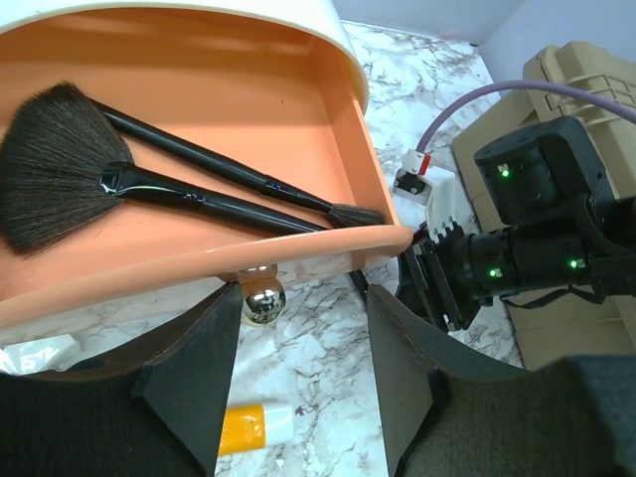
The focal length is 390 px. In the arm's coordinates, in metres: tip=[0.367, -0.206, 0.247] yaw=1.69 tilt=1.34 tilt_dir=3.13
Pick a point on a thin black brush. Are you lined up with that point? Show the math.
Thin black brush: at (343, 216)
Spot straight below the gripper: (255, 322)
Gap right in the image ≈ 0.041 m
Gap up in the image ≈ 0.062 m
Image right, in the arm's axes = (cos(yaw), sin(yaw)) = (cos(1.69), sin(1.69)) = (-0.119, 0.993)
Image up, in the arm's axes = (-sin(yaw), cos(yaw)) = (-0.993, -0.119)
Move = gap right × image right + gap up × image up = 0.041 × (-0.119, 0.993) + 0.062 × (-0.993, -0.119) = (-0.066, 0.033) m
Target = tip + move = (0.367, -0.206) + (-0.066, 0.033) = (0.301, -0.173) m
Distance to move = √((-0.066)² + 0.033²) = 0.074 m
Lined up (within 0.02 m)? 0.074 ≥ 0.02, so no
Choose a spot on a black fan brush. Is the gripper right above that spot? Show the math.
Black fan brush: at (70, 169)
Spot straight below the gripper: (255, 322)
Gap right in the image ≈ -0.092 m
Gap up in the image ≈ 0.053 m
Image right, in the arm's axes = (cos(yaw), sin(yaw)) = (cos(1.69), sin(1.69)) = (-0.119, 0.993)
Image up, in the arm's axes = (-sin(yaw), cos(yaw)) = (-0.993, -0.119)
Move = gap right × image right + gap up × image up = -0.092 × (-0.119, 0.993) + 0.053 × (-0.993, -0.119) = (-0.042, -0.098) m
Target = tip + move = (0.367, -0.206) + (-0.042, -0.098) = (0.325, -0.304) m
Distance to move = √((-0.042)² + (-0.098)²) = 0.107 m
Lined up (within 0.02 m)? 0.107 ≥ 0.02, so no
